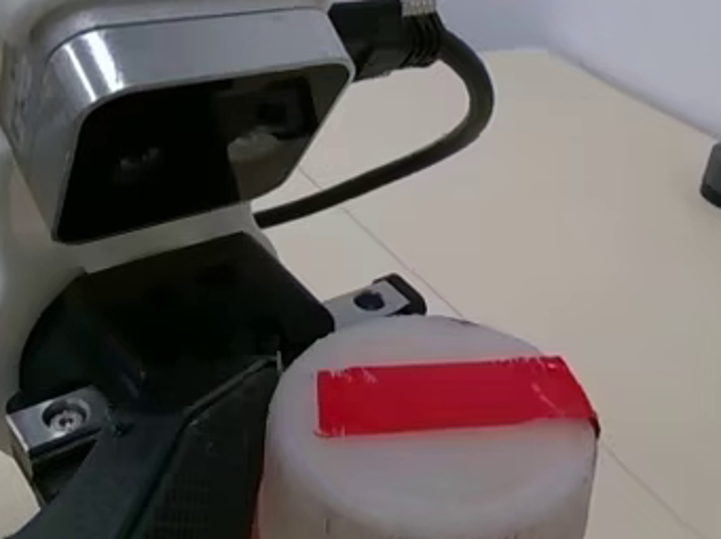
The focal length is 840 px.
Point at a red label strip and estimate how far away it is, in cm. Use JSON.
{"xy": [514, 389], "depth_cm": 10.3}
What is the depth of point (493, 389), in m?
0.103
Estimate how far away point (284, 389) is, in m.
0.103
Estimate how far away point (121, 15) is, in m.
0.101
